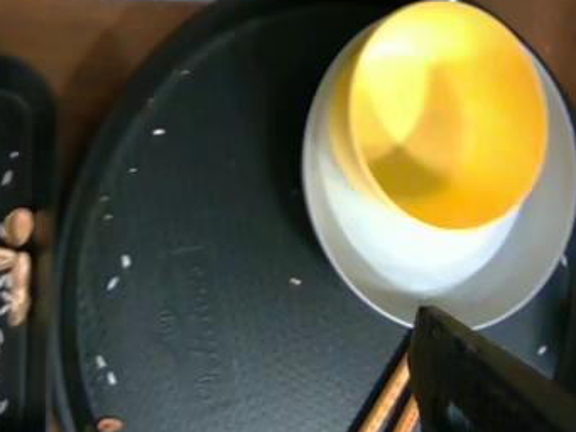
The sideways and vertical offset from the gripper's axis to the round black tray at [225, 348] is 1.0 cm right and 15.8 cm down.
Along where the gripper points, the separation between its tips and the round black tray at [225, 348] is 14.7 cm.
